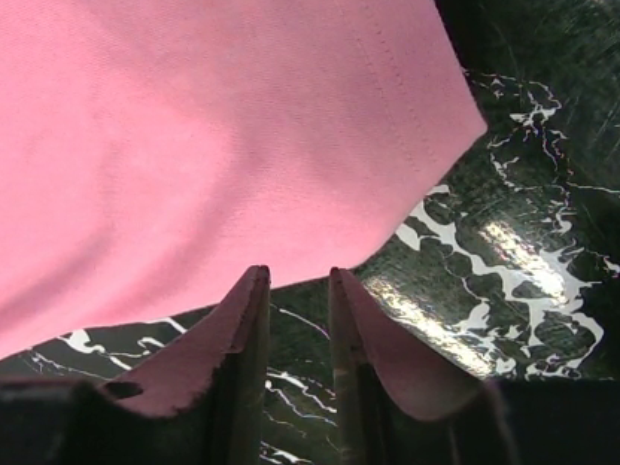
range offset the point at (277, 130) behind the point at (228, 379) = 8.1 cm
range offset the point at (158, 96) behind the point at (324, 3) = 2.7 cm
range offset the point at (291, 379) behind the pink hem at (418, 139) = 11.6 cm
spatial distance the point at (291, 379) to the pink hem at (418, 139) = 15.7 cm
the point at (277, 130) to the point at (215, 66) straight line = 2.7 cm
the point at (215, 66) z distance from camera = 16.0 cm
the point at (489, 352) range from camera = 24.8 cm
